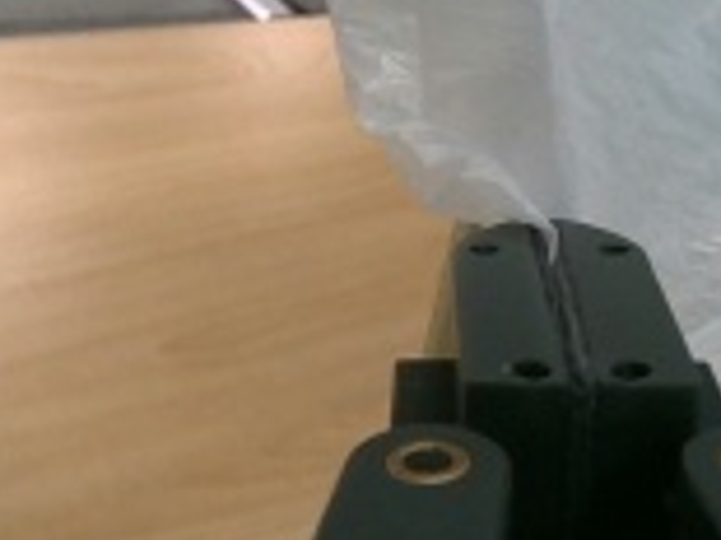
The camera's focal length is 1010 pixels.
the depth at point (86, 76) (inches)? 19.1
Checking: how far is point (86, 76) from point (602, 453) (inches)? 17.2
What depth does the camera see point (597, 290) at (inches)? 3.9
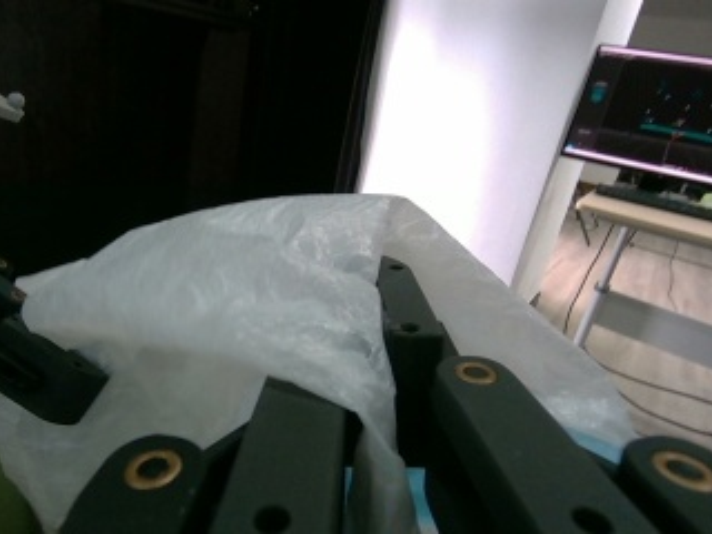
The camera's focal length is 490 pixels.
the depth at the lit monitor @ (695, 105) (inches)? 60.5
Checking: how far is the lit monitor @ (695, 105) from point (597, 254) (inches)? 73.6
What depth does the camera see point (666, 259) at (inches)? 148.2
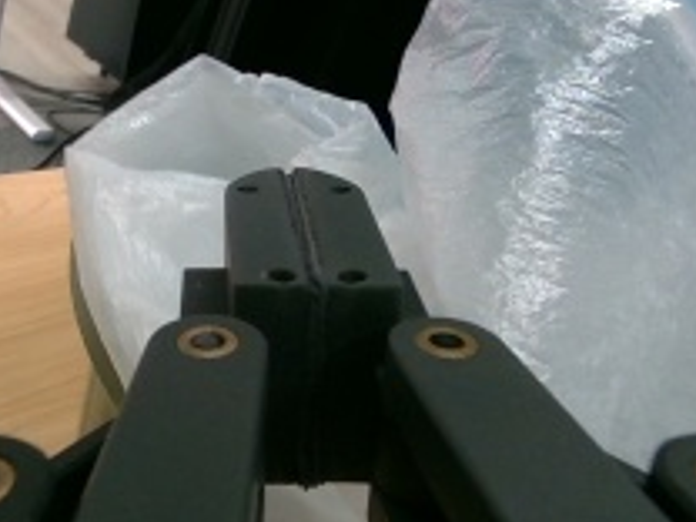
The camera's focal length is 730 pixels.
the depth at point (215, 436) (inches)? 2.4
Checking: how far is point (339, 71) from point (339, 31) (inches)? 3.5
What depth does the camera see point (11, 21) at (inches)? 94.3
